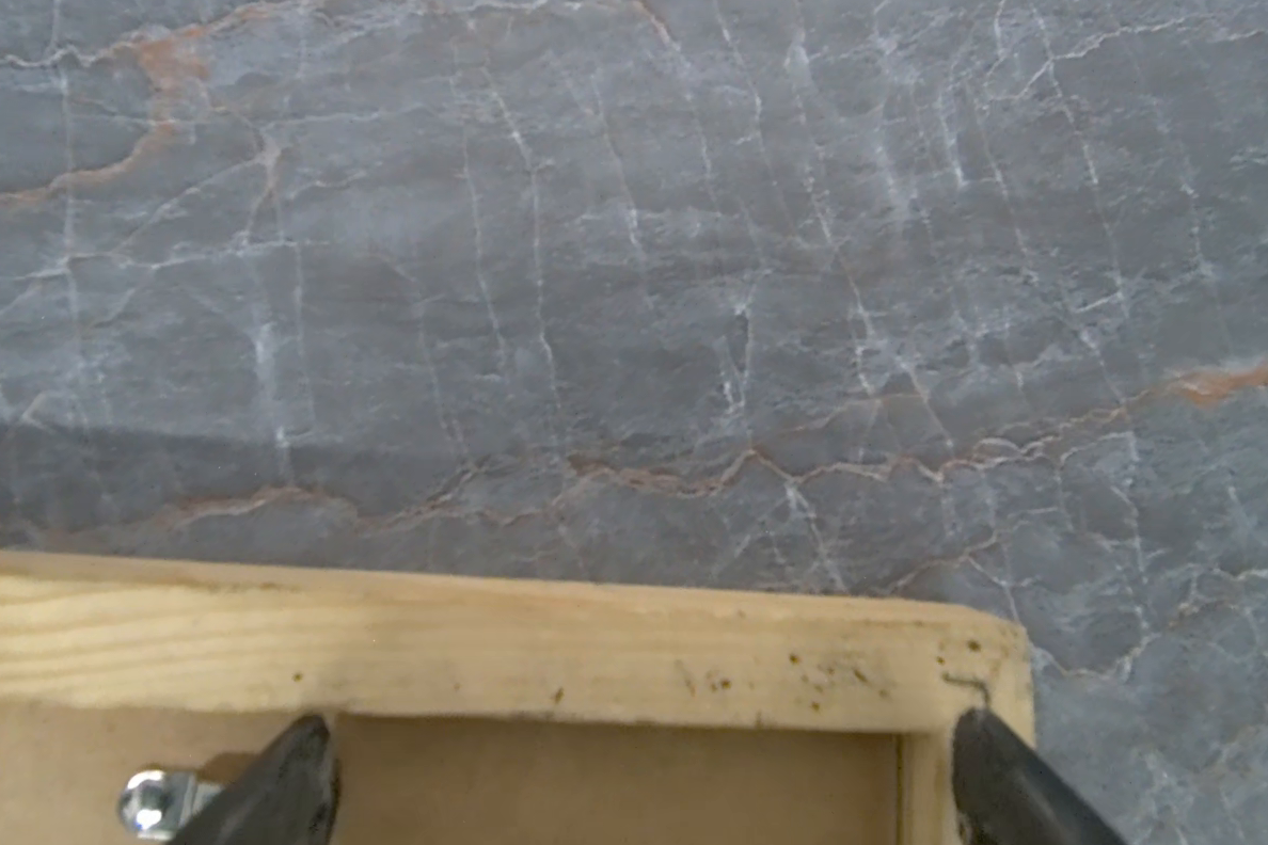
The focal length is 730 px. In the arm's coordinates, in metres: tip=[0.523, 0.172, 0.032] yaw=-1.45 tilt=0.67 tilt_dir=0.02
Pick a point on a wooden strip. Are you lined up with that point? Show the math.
Wooden strip: pixel (247, 634)
Where the gripper would land if lowered straight down: (628, 730)
Offset right in the picture ≈ -0.048 m
Offset up in the picture ≈ 0.016 m
Picture right, in the arm's axes = (cos(yaw), sin(yaw)) = (cos(-1.45), sin(-1.45)) = (0.121, -0.993)
Picture up, in the arm's axes = (-sin(yaw), cos(yaw)) = (0.993, 0.121)
Move = offset right * picture right + offset up * picture up = -0.048 * (0.121, -0.993) + 0.016 * (0.993, 0.121) = (0.010, 0.050) m
Target = tip + move = (0.523, 0.172) + (0.010, 0.050) = (0.533, 0.222) m
Distance to move = sqrt(0.010^2 + 0.050^2) = 0.051 m
Lined up (within 0.02 m)? 0.051 >= 0.02, so no
